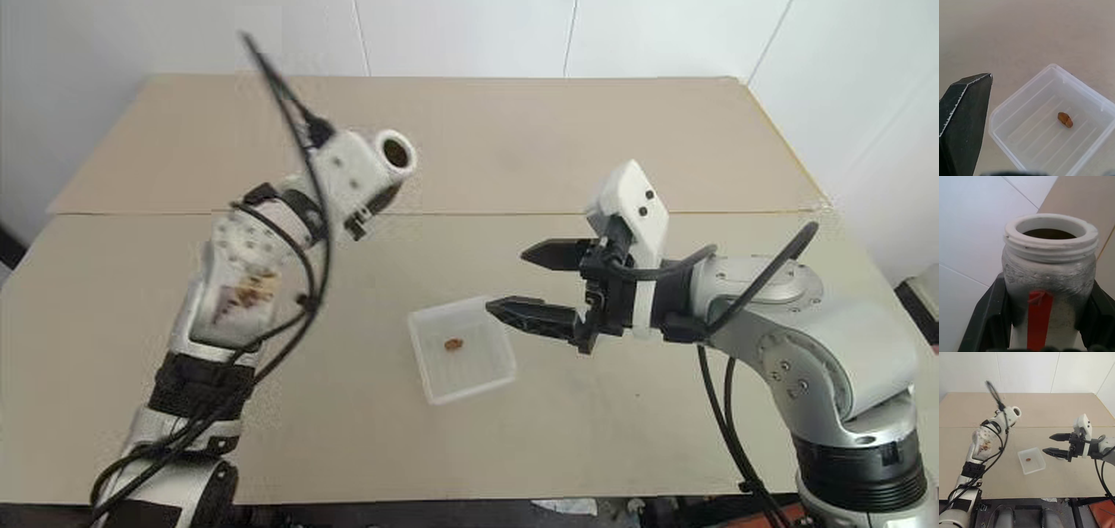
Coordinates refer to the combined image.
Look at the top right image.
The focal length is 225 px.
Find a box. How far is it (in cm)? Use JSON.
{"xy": [1034, 105], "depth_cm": 28.0}
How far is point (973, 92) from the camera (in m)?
0.079
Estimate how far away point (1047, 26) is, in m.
0.377
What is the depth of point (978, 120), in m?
0.082
